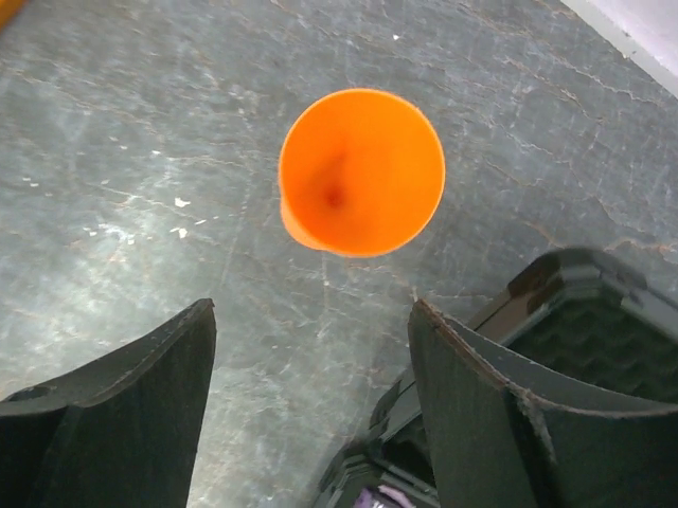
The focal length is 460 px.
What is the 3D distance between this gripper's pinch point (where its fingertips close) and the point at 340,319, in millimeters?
245

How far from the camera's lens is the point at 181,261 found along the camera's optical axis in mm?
372

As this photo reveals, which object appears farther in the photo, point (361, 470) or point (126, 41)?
point (126, 41)

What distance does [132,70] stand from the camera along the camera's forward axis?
367mm

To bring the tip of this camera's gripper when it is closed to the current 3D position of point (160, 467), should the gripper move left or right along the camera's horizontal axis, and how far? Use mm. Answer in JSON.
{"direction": "left", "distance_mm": 28}

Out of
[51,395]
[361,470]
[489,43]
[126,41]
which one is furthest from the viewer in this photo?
[489,43]

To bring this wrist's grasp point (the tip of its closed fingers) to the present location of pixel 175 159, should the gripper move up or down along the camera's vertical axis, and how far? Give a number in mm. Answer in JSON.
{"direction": "up", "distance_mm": 96}

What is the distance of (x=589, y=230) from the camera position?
423 mm

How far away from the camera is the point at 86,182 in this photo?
0.36 meters

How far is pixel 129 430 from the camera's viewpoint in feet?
0.26

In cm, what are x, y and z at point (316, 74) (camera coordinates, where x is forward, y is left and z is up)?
(38.9, 2.0, 15.3)

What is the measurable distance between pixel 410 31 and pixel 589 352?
297 mm

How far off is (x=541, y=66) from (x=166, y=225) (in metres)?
0.36

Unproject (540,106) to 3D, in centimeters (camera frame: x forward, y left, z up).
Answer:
(41.7, -18.0, 13.2)

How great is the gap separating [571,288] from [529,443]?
0.18 meters

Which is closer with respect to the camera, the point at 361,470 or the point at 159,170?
the point at 361,470

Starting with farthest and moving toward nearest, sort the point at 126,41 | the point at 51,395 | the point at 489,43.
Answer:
the point at 489,43 → the point at 126,41 → the point at 51,395

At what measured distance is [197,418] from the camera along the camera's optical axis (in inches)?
4.74

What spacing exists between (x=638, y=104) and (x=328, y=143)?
33.9 centimetres

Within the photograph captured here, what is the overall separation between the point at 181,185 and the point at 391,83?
0.20 m

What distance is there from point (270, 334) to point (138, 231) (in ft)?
0.46

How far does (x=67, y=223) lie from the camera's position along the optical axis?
0.36 meters

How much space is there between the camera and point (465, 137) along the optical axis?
0.41 meters

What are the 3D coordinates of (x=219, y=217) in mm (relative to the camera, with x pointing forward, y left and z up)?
(377, 99, 30)

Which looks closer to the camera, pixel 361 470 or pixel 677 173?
pixel 361 470

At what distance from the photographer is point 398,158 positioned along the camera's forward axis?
0.25 m

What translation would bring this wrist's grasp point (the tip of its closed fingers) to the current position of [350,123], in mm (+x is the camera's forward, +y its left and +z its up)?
(95, -15, 87)
